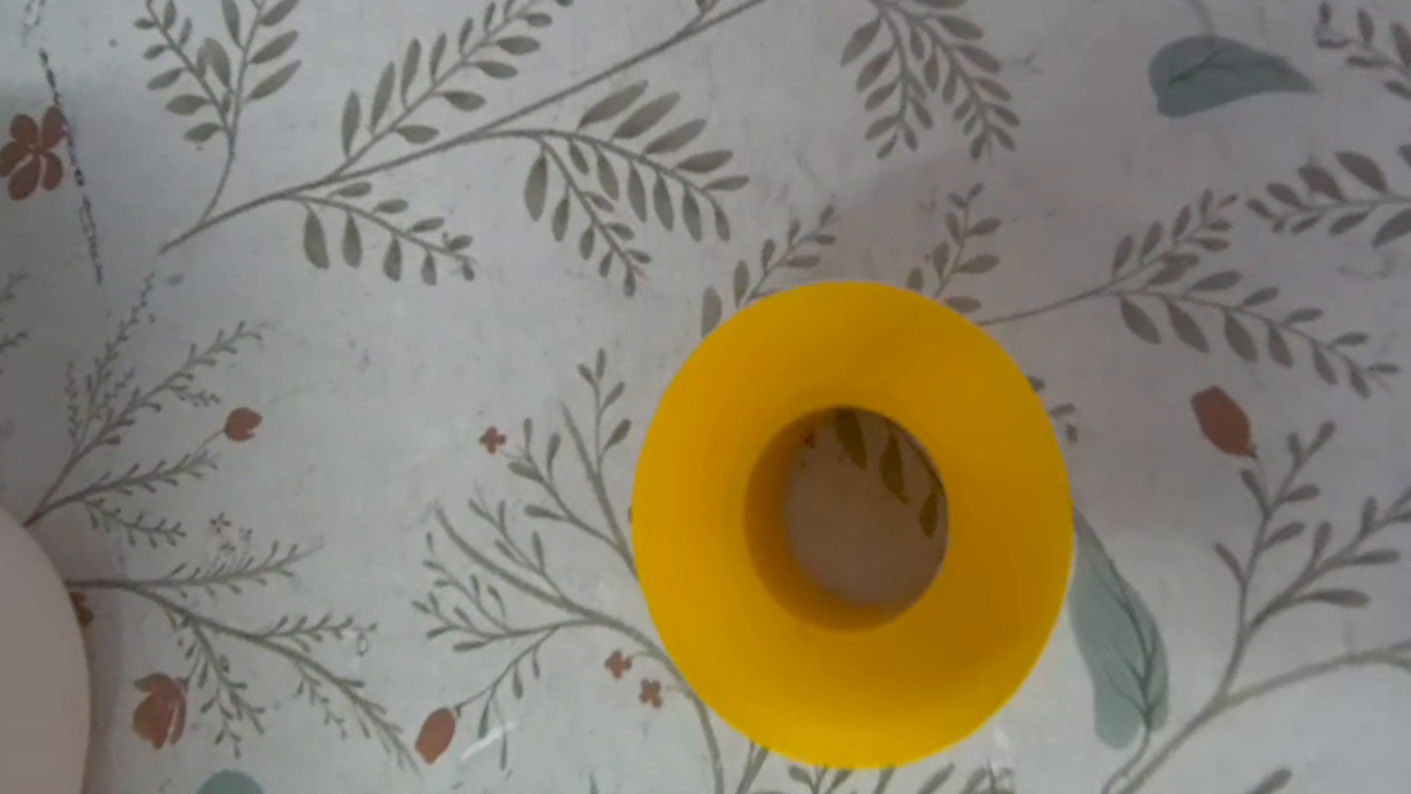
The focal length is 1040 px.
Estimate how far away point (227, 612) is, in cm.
17.9
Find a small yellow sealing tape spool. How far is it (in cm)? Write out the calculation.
Position in the image: (850, 683)
Endpoints: (634, 525), (1072, 525)
Span in the image = 1072 - 634 = 438 px
Real span ≈ 5.8 cm
Depth = focal length × real span / span in the image = 1040 × 5.8 / 438 = 13.8 cm
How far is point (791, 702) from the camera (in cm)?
13.4
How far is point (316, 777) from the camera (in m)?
0.172
